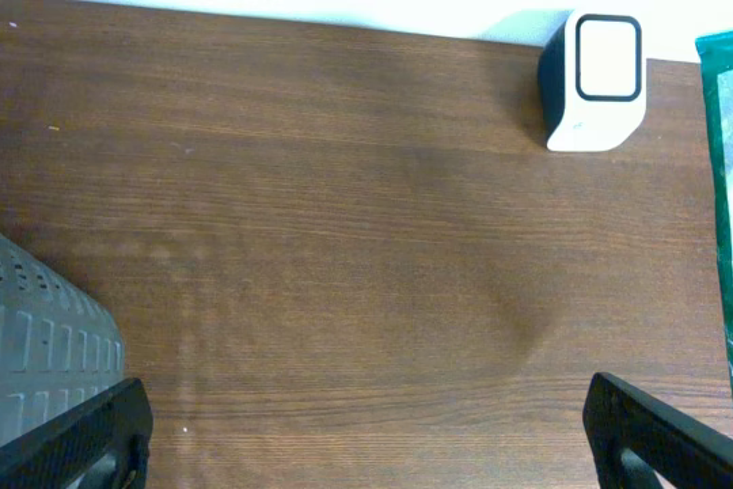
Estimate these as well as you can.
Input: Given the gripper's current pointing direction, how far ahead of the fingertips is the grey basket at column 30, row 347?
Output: 0.090 meters along the approach axis.
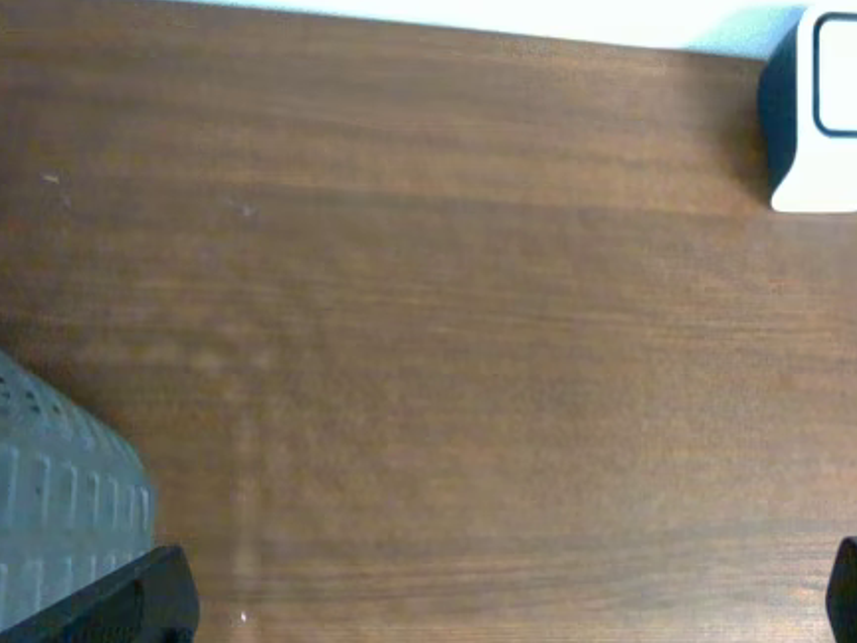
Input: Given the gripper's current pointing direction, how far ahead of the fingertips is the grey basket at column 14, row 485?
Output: 0.092 meters along the approach axis.
